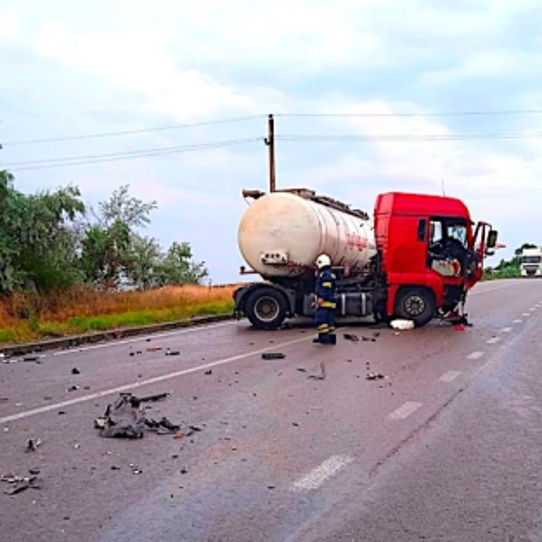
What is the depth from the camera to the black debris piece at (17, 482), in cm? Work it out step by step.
Edge pixels: (0, 482), (39, 478)
Actual span parallel to the image plane ~ 27.6 cm
Span in pixels = sqrt((39 - 0)**2 + (482 - 478)**2) = 39 px
Focal length ~ 850 px
Depth = focal length * actual span / span in pixels = 850 * 27.6 / 39 = 601.5 cm
